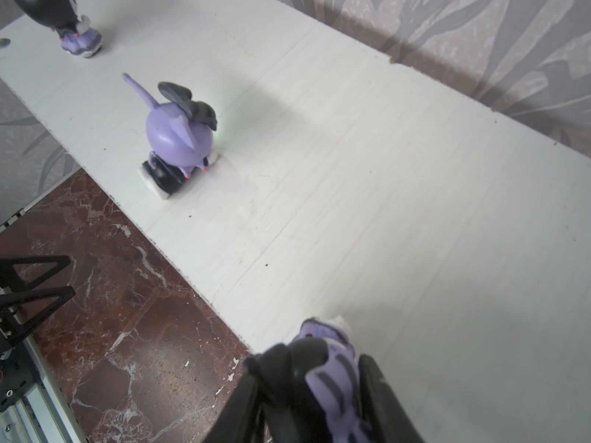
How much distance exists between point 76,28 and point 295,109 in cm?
17.9

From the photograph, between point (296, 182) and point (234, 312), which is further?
point (296, 182)

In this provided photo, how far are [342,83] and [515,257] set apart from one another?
14.7 cm

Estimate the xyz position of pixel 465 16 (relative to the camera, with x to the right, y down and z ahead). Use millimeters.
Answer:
(207, -232, 291)

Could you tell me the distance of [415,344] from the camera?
116 mm

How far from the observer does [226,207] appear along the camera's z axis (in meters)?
0.155

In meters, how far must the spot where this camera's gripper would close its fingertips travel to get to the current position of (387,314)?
0.051

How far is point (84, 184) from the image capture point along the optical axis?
0.622 metres

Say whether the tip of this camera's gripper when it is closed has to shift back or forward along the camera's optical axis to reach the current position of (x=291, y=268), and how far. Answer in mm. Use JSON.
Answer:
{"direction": "forward", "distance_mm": 43}

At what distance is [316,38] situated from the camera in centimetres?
19.8

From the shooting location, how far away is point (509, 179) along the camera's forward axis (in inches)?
5.45

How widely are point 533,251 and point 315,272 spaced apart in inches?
4.53

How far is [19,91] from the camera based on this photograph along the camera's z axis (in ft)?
0.698

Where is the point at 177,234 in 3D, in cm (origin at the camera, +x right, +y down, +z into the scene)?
(-7.0, 0.8, 15.2)

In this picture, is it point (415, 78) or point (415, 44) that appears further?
point (415, 44)

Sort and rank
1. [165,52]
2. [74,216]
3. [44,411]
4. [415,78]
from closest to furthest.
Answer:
[415,78] → [165,52] → [44,411] → [74,216]

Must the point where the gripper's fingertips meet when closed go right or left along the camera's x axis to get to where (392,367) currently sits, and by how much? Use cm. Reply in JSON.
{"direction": "right", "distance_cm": 4.1}

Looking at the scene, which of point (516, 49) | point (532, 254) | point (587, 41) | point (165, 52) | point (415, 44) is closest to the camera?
point (532, 254)

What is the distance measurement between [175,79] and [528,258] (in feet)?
0.843

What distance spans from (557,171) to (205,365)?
513 mm

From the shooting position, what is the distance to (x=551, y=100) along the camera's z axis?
0.925 ft

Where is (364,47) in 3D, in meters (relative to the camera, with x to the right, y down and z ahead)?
(0.053, -0.124, 0.188)

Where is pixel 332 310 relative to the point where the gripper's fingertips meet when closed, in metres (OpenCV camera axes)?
(0.015, -0.008, 0.032)

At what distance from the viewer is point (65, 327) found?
0.503 meters

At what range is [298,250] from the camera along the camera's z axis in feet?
0.459

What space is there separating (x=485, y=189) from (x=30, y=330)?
0.512 m

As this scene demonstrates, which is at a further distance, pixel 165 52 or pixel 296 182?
pixel 165 52
